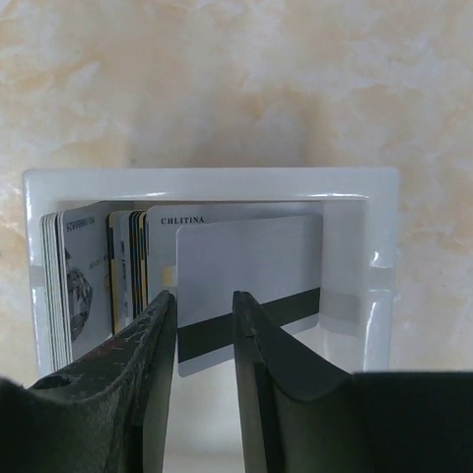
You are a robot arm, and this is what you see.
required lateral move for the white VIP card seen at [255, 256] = Right.
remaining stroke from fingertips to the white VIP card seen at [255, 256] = 0.019m.
